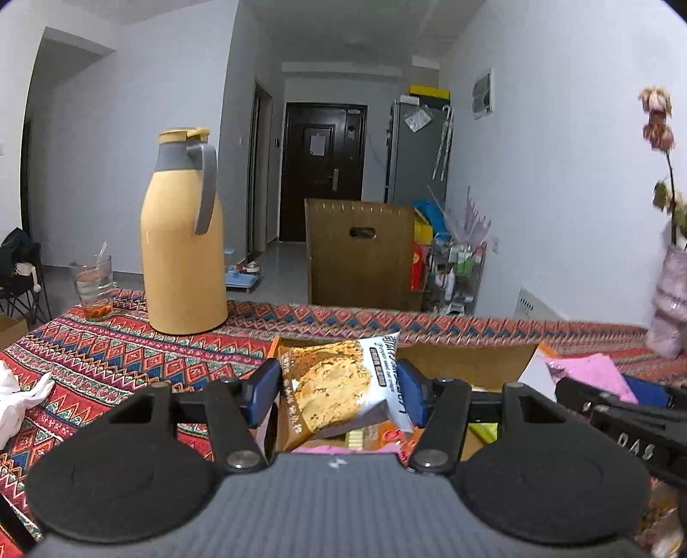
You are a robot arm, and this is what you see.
spatial distance the tall yellow thermos at (185, 241) to the cookie packet at (339, 382): 0.4 m
the spot at (439, 304) compared to the red patterned cloth at (107, 356), nearer: the red patterned cloth at (107, 356)
the tall yellow thermos at (185, 241) range from camera: 0.4 m
sensor-to-spot at (150, 132) distance: 2.2 m
